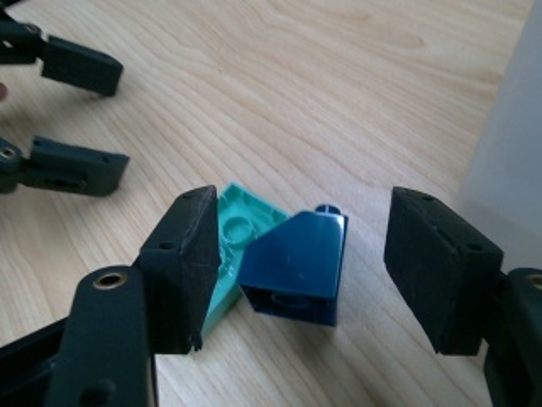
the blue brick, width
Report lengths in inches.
About 1.2 in.
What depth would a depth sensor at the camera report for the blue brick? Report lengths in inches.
About 4.5 in.
